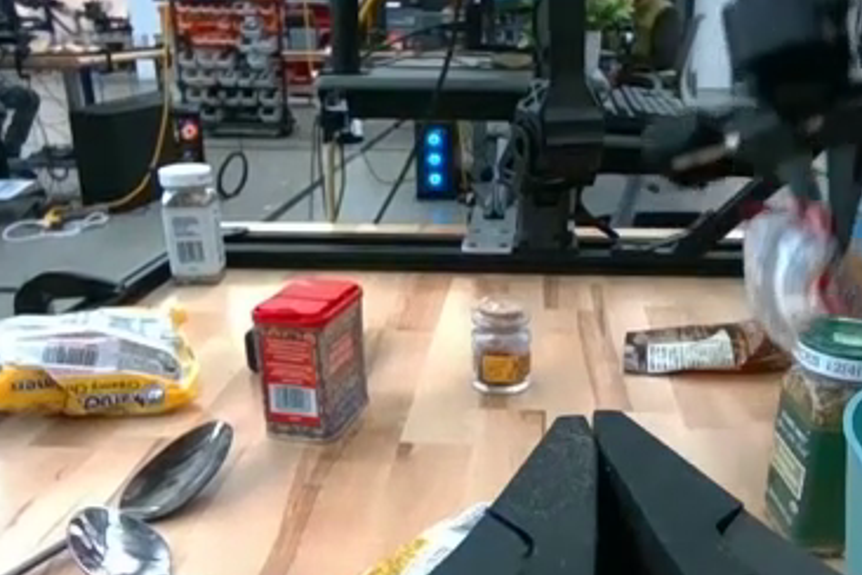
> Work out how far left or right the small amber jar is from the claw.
0.8 inches left
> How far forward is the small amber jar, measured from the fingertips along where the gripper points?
14.8 inches
